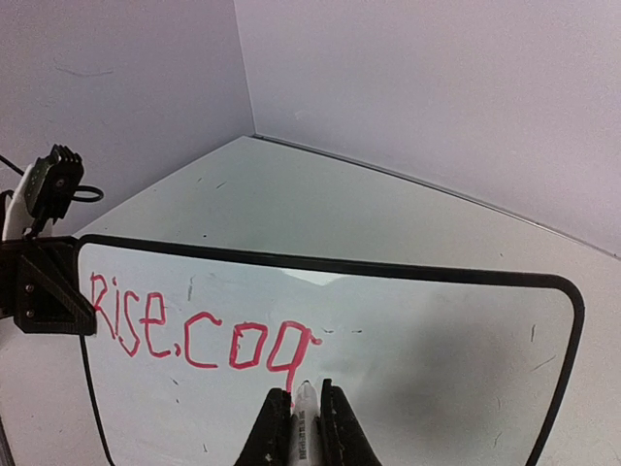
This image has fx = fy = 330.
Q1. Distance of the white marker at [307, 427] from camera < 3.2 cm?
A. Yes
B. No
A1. B. No

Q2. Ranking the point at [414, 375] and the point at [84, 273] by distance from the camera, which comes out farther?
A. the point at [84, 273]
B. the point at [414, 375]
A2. A. the point at [84, 273]

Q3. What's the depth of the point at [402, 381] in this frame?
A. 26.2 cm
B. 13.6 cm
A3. B. 13.6 cm

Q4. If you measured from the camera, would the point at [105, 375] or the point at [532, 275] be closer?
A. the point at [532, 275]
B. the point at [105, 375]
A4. A. the point at [532, 275]

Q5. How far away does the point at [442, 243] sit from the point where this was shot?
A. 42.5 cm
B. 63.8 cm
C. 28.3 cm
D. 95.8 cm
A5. A. 42.5 cm

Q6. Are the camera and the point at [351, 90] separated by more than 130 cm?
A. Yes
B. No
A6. B. No

